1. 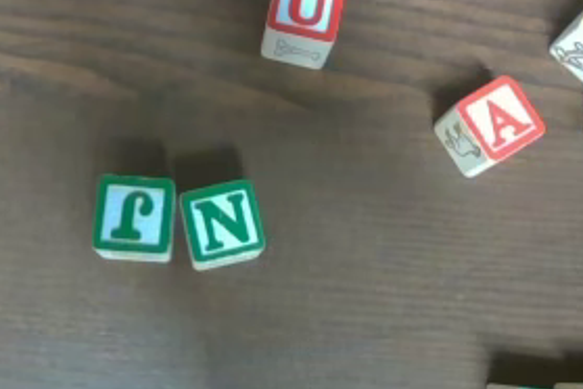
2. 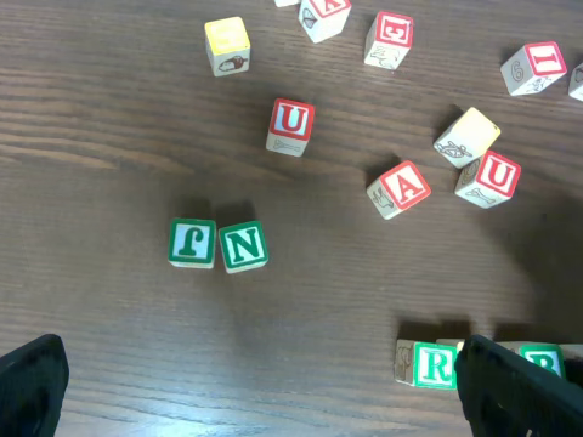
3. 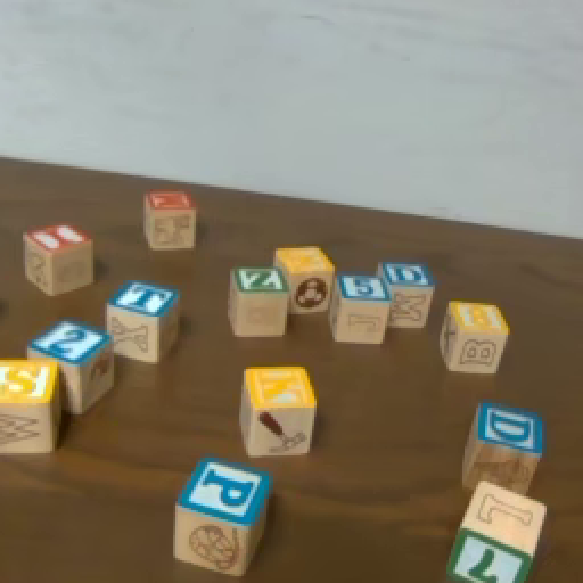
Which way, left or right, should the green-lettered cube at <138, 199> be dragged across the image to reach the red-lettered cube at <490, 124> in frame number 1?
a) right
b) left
a

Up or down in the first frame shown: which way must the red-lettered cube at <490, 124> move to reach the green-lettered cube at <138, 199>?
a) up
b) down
b

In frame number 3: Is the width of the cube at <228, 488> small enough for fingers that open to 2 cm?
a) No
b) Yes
a

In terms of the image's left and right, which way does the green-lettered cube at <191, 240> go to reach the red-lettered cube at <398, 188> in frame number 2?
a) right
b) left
a

